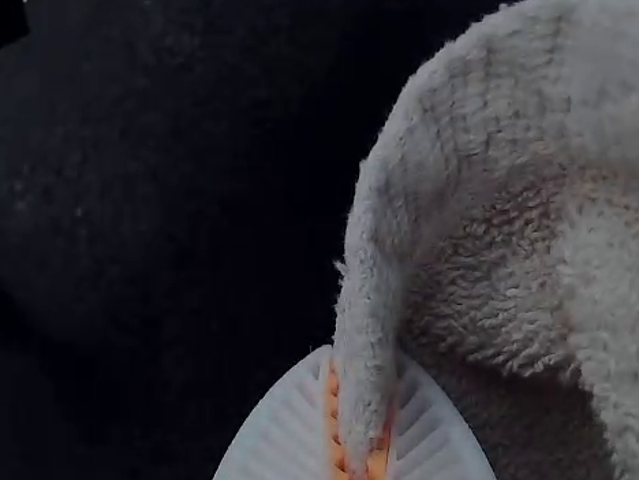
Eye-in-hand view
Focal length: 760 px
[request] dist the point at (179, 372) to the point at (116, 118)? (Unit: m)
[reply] 0.112 m.
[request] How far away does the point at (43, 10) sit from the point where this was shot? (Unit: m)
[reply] 0.361 m.
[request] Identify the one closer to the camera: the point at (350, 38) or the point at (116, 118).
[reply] The point at (350, 38).
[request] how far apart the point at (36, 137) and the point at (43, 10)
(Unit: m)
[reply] 0.088 m.
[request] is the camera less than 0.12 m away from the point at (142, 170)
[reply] No.
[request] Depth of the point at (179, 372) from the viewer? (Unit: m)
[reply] 0.228 m.
